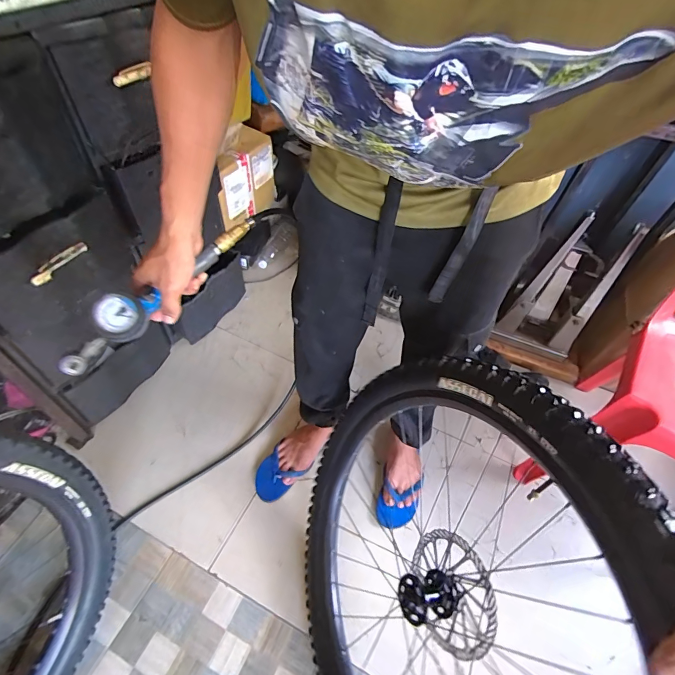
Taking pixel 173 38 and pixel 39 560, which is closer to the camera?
pixel 173 38

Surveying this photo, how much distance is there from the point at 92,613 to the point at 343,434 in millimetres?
604

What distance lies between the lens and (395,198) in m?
0.487

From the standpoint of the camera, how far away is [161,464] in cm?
100.5

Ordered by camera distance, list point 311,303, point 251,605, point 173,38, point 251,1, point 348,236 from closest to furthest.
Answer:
point 251,1
point 173,38
point 348,236
point 311,303
point 251,605

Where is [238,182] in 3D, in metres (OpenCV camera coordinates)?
(-0.312, -0.489, 1.204)

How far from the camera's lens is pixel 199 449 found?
1.039m

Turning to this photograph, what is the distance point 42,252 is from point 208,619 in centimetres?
81.7

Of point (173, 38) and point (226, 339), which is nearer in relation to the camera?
point (173, 38)

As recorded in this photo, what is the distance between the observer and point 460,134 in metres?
0.269

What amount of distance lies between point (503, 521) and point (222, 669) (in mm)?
715

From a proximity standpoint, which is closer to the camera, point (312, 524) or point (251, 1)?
point (251, 1)

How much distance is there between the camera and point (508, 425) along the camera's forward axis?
0.500m

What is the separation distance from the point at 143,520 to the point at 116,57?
0.991 meters

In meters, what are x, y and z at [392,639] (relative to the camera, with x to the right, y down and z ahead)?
(0.088, 0.488, 0.613)

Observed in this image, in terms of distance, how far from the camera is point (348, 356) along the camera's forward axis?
0.821 meters

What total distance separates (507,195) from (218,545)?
0.944 meters

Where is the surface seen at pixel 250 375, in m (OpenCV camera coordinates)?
(-0.275, 0.119, 1.199)

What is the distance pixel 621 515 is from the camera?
375 mm

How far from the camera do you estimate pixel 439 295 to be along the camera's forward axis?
0.604 metres

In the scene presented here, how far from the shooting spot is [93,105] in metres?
0.717

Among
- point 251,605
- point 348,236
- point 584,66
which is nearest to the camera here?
point 584,66

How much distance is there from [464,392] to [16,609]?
103.9cm
